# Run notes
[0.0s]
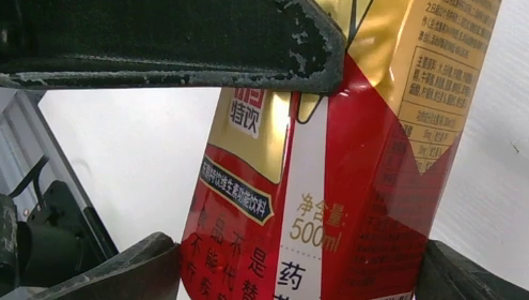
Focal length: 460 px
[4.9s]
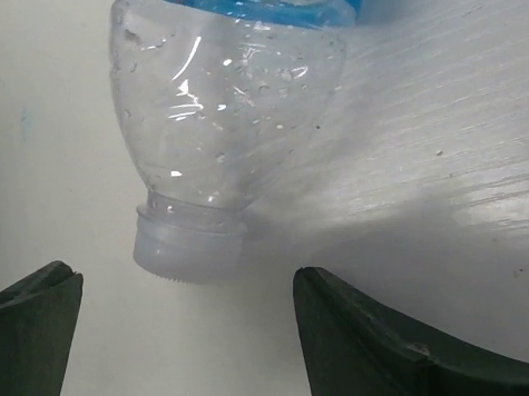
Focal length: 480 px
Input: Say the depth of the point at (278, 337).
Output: approximately 6.3 inches
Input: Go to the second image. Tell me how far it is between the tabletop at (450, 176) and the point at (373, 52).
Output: approximately 1.6 inches
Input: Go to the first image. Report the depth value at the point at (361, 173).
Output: approximately 4.2 inches
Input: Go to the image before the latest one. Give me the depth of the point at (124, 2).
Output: approximately 4.1 inches
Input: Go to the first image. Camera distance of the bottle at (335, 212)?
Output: approximately 4.3 inches
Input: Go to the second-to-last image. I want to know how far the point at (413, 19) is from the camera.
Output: approximately 4.0 inches
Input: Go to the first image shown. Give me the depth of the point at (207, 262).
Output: approximately 4.9 inches
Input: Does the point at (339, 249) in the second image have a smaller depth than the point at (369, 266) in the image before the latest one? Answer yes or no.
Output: no
